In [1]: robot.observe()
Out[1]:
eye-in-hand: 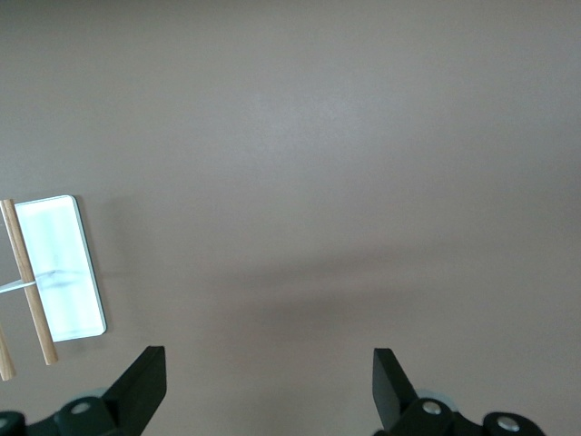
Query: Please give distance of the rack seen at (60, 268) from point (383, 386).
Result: 618mm.
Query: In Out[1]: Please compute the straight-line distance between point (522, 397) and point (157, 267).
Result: 632mm.
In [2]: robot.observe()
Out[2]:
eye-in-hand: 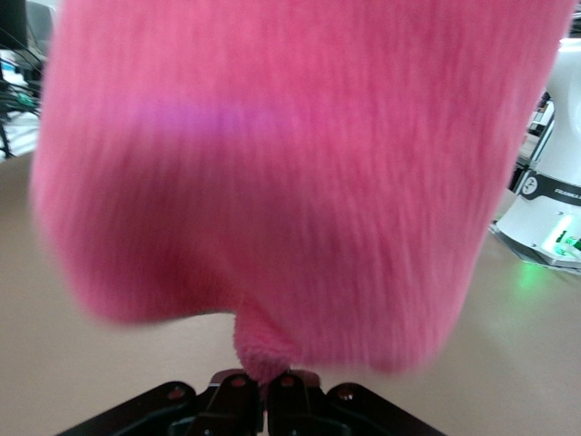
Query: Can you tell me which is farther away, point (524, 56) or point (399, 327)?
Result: Point (399, 327).
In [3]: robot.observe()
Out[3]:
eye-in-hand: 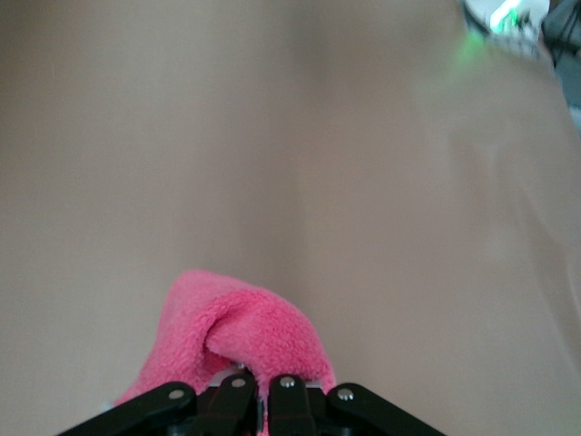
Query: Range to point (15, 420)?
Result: 329mm.
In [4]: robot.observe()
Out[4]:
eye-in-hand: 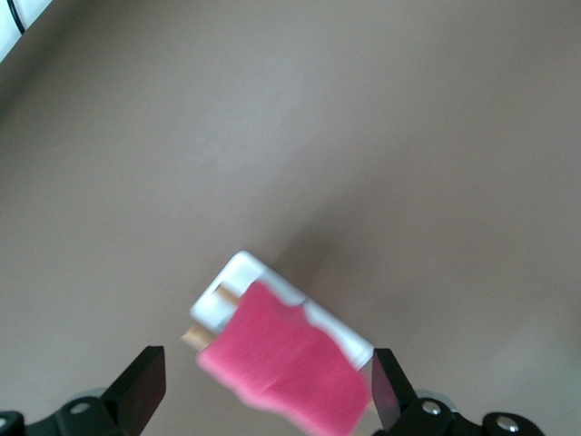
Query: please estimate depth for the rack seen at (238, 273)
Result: 459mm.
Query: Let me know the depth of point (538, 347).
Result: 519mm.
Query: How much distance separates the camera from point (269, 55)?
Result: 434mm.
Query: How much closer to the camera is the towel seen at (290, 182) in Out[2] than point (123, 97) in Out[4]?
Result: 329mm.
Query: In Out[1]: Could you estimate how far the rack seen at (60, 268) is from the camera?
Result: 582mm.
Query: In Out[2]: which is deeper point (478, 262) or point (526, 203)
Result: Point (526, 203).
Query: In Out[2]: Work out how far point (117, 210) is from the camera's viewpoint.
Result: 102mm.
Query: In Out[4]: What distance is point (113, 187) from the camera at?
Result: 437mm.
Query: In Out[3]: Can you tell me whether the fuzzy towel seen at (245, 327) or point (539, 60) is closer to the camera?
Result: The fuzzy towel seen at (245, 327).
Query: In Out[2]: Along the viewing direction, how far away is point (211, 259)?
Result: 113mm.
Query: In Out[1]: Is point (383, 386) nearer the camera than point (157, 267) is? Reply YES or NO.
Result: YES.
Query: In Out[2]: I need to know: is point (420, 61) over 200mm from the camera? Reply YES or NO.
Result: NO.
